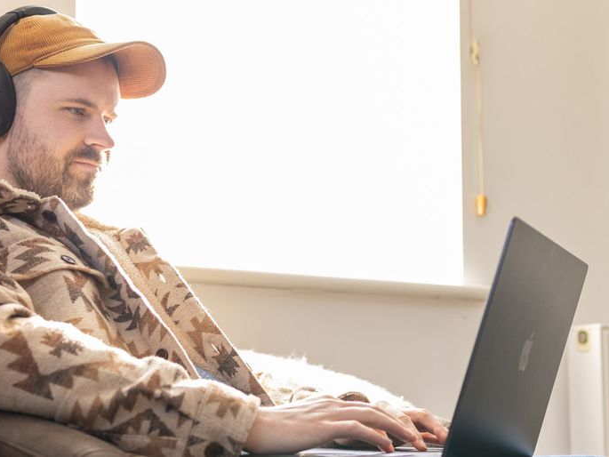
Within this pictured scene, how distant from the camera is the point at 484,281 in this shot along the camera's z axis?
8.62 ft

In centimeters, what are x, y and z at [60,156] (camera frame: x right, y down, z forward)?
(-38, -11, 150)

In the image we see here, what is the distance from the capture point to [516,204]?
2745 mm

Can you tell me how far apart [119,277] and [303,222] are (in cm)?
122

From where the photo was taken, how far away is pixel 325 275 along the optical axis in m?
2.35

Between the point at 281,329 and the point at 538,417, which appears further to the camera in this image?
the point at 281,329

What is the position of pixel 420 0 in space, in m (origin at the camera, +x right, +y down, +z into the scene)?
(0.32, -0.63, 2.73)

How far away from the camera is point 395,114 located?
269 cm

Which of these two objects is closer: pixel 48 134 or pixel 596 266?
pixel 48 134

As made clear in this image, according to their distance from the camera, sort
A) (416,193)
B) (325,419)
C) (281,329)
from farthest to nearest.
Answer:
(416,193) → (281,329) → (325,419)

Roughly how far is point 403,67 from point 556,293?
1580 mm

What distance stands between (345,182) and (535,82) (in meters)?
0.66

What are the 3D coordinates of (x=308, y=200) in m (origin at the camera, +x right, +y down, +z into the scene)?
(0.01, -0.07, 2.53)

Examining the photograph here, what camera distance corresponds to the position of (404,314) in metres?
2.48

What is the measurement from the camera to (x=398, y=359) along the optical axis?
246cm

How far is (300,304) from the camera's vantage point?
7.56 ft

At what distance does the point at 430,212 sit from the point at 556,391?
60 centimetres

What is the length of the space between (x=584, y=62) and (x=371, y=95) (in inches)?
27.6

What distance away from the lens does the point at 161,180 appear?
2308mm

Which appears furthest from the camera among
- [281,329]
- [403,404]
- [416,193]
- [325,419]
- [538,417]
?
[416,193]

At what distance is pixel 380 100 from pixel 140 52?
1170 mm

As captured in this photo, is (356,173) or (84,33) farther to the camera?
(356,173)

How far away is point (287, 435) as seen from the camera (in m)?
1.02
